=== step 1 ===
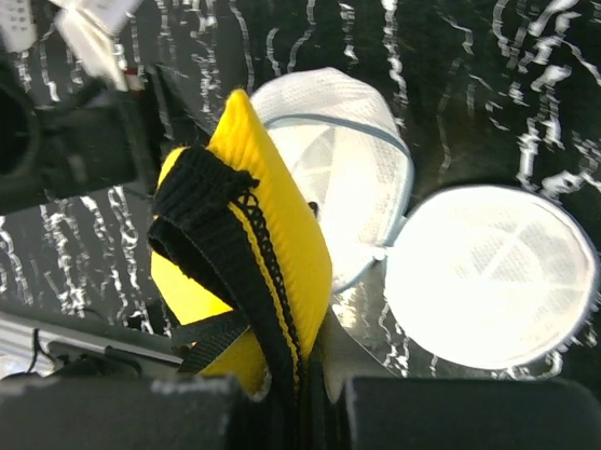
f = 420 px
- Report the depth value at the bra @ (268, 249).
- ~0.090 m
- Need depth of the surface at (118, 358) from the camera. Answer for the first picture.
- ~0.597 m
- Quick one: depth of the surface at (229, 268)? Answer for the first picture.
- ~0.083 m
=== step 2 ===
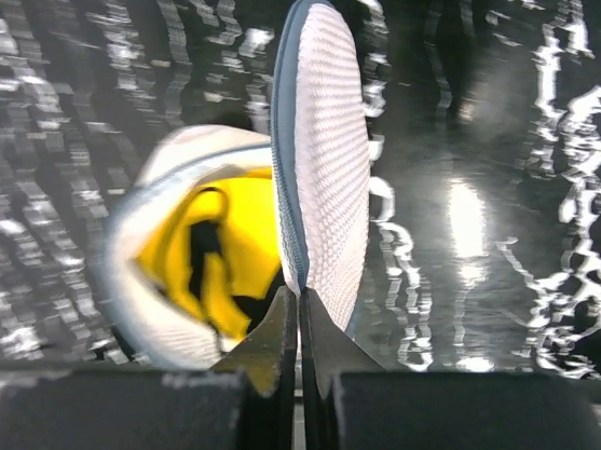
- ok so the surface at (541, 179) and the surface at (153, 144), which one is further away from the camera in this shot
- The surface at (153, 144)
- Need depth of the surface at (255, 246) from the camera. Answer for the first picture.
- ~0.088 m
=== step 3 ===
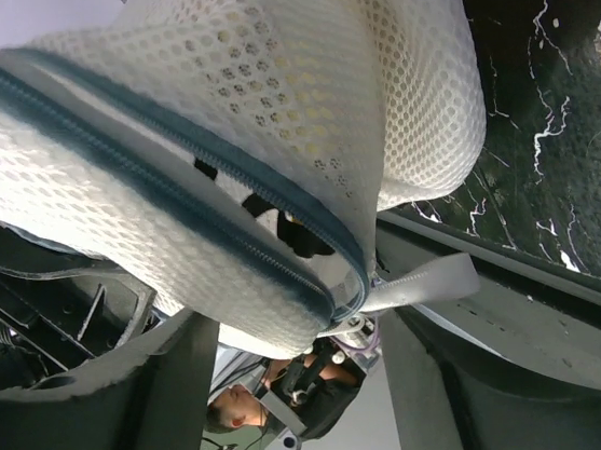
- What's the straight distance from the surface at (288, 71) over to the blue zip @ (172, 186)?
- ~0.042 m
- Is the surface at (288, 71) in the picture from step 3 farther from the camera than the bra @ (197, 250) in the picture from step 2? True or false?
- False
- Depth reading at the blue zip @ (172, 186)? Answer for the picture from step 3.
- ~0.080 m
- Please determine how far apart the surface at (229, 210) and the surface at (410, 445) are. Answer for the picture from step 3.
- ~0.077 m
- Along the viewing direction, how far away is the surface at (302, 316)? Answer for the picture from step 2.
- ~0.114 m
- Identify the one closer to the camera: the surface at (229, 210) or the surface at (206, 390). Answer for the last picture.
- The surface at (229, 210)
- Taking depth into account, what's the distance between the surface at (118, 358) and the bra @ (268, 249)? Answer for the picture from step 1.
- ~0.597 m
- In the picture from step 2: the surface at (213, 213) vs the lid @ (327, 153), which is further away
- The surface at (213, 213)
